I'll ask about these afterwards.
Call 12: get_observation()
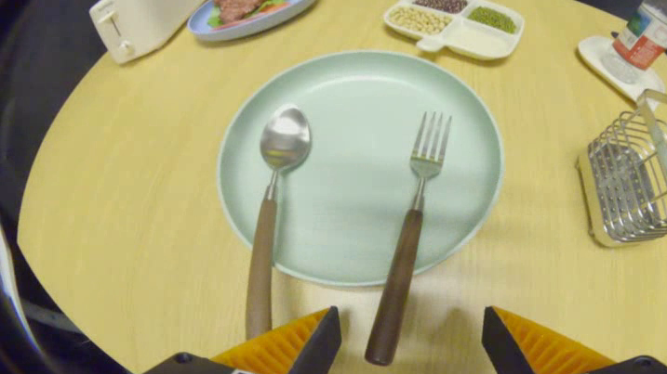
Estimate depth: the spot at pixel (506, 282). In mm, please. ~167 mm
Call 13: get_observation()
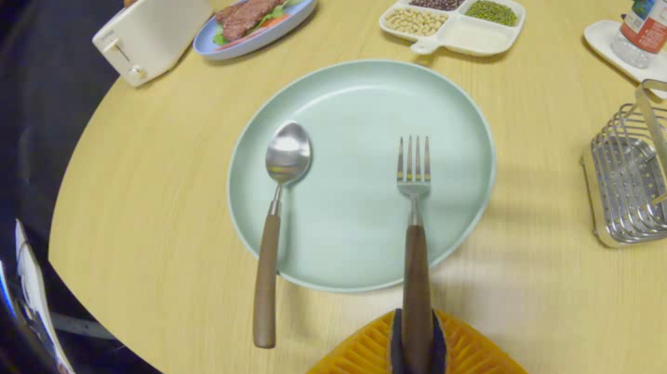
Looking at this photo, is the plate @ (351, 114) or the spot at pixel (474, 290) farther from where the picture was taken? the plate @ (351, 114)
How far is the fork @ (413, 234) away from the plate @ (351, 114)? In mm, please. ~141 mm
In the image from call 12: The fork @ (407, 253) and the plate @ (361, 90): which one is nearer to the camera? the fork
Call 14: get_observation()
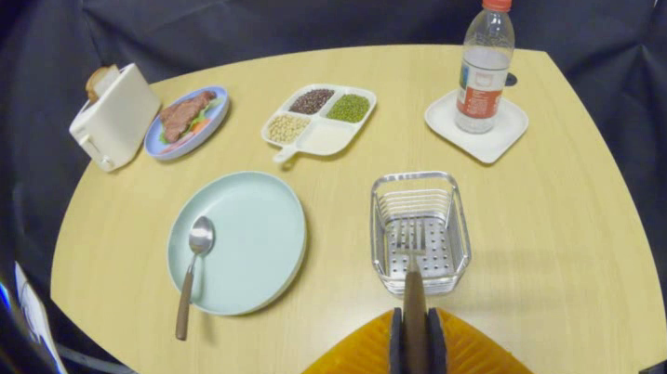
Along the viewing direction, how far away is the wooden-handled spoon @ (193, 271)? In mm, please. ~330 mm
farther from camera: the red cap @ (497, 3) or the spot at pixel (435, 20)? the spot at pixel (435, 20)
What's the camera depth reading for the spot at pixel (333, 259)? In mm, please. ~320 mm
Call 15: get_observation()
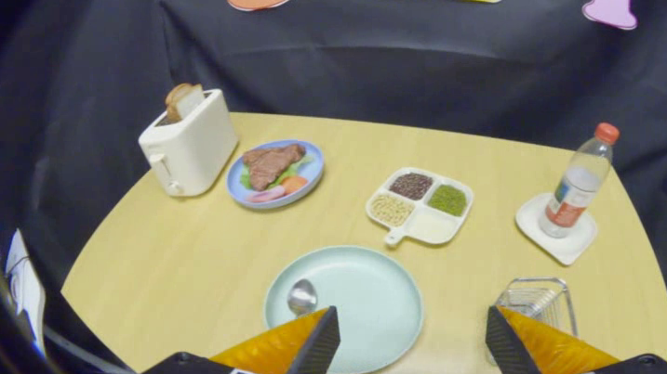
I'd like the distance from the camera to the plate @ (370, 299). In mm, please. ~363 mm
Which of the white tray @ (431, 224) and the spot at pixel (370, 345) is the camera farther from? the white tray @ (431, 224)
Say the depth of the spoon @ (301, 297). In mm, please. ~374 mm
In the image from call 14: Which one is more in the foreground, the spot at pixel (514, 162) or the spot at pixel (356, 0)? the spot at pixel (514, 162)
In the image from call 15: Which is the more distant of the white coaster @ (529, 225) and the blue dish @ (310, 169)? the blue dish
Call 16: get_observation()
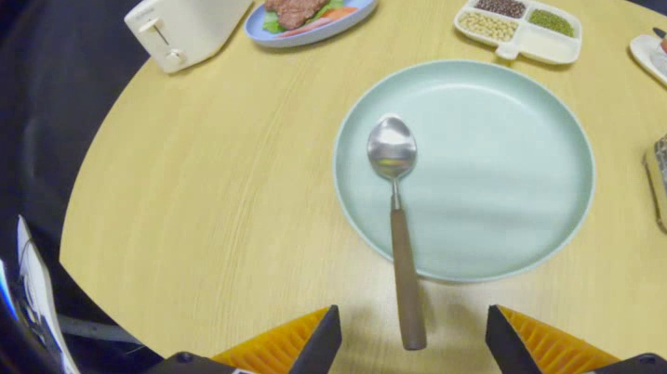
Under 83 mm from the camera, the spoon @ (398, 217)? no
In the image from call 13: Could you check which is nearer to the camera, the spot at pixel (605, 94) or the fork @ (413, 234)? the fork @ (413, 234)
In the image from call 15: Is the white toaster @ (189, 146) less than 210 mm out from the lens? no
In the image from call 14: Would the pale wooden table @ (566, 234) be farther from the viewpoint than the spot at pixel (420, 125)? no
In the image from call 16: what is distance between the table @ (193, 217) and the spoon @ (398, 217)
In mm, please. ~198 mm
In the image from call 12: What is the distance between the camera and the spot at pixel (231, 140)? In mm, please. ~228 mm
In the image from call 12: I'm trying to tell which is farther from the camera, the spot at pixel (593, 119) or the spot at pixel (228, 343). the spot at pixel (593, 119)
